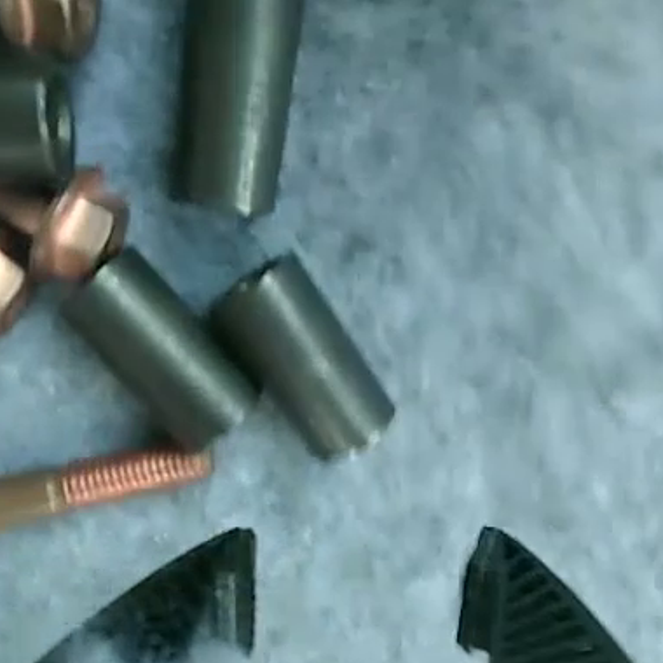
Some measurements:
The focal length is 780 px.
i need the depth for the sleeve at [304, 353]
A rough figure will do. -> Looks like 13 centimetres.
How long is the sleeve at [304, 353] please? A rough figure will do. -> Estimated 4 centimetres.
